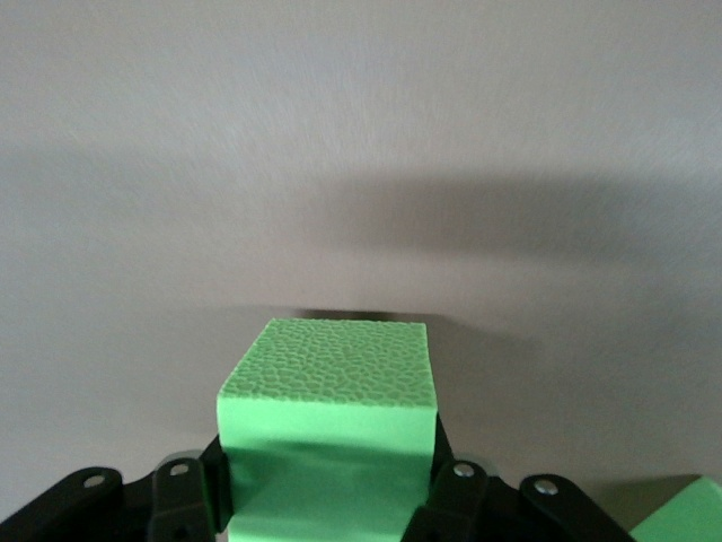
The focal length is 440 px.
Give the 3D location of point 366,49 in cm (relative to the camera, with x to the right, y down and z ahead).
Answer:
(0.1, -8.5, 16.3)

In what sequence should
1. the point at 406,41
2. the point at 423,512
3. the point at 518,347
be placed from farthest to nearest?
the point at 518,347, the point at 406,41, the point at 423,512

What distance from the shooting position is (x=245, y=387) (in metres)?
0.117

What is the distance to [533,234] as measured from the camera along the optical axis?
0.172 metres

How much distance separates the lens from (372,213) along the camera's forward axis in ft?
0.580

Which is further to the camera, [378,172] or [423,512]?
[378,172]

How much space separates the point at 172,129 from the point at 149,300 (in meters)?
0.076

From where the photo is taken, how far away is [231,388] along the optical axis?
11.7cm

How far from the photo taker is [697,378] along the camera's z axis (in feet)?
0.586

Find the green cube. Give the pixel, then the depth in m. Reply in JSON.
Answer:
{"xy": [328, 435], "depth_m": 0.113}

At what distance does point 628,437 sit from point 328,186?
167 millimetres

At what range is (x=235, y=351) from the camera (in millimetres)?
197

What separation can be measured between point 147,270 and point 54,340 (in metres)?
0.062

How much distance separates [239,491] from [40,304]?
15.0 cm

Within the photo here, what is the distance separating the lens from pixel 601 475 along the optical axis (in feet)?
0.634

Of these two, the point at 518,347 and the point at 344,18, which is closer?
the point at 344,18

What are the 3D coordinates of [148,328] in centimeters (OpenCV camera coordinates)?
(-9.9, 2.4, 19.9)

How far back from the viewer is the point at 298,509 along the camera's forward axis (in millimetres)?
119
